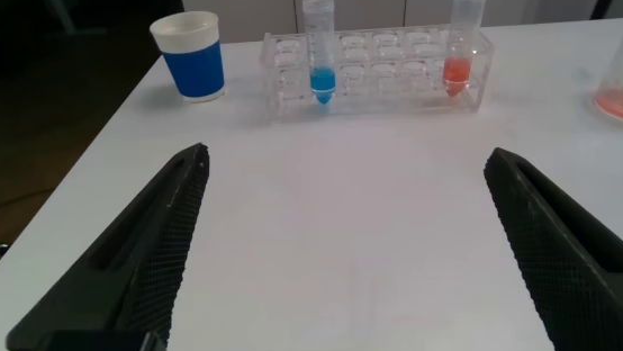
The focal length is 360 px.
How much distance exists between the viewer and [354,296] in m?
0.25

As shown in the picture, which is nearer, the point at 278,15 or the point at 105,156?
the point at 105,156

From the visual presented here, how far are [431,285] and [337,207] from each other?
3.87 inches

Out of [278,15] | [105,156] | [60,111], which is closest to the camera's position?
[105,156]

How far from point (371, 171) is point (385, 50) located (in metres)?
0.14

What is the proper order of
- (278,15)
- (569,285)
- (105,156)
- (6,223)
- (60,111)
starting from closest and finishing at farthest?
1. (569,285)
2. (105,156)
3. (278,15)
4. (6,223)
5. (60,111)

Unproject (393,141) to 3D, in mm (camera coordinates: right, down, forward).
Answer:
(84, -35, 376)

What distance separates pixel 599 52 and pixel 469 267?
1.410 feet

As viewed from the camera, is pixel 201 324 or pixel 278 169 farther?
pixel 278 169

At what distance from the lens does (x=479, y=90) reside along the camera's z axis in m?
0.39

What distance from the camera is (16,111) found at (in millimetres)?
2098

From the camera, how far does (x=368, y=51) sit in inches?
15.43

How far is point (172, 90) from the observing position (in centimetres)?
48.9

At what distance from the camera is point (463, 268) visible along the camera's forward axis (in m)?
0.26

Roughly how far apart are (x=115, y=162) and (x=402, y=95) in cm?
32.1

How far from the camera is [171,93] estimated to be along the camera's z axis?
1.589ft

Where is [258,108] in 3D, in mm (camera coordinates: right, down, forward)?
(-65, -81, 443)

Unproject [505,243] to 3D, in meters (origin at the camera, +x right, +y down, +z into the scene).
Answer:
(0.146, 0.051, 0.273)

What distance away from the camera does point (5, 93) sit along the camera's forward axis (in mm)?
2262

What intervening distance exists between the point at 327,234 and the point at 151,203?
0.21m

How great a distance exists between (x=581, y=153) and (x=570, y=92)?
0.12m

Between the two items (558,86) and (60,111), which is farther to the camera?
(60,111)

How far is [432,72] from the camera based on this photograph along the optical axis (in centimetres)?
39.1
